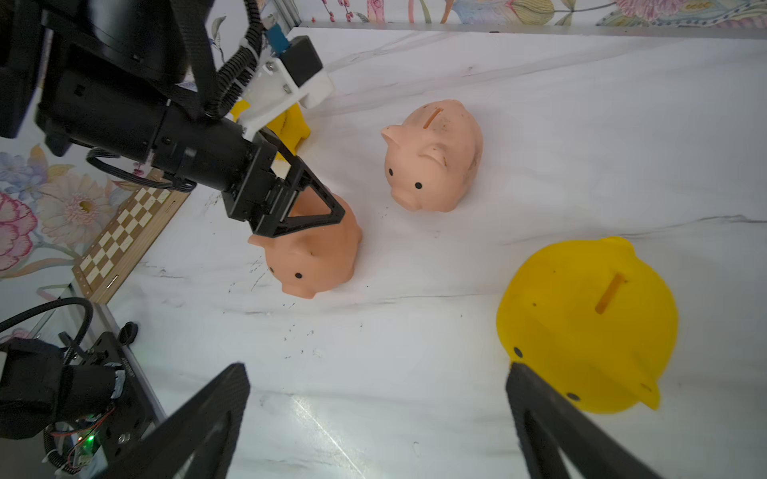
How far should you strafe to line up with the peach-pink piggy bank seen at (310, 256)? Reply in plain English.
The lateral move that lines the hand up with the peach-pink piggy bank seen at (310, 256) is 2.4 inches left.
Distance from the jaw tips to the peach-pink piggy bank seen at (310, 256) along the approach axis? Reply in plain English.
The approach-axis offset between the TCP and the peach-pink piggy bank seen at (310, 256) is 6.0 inches.
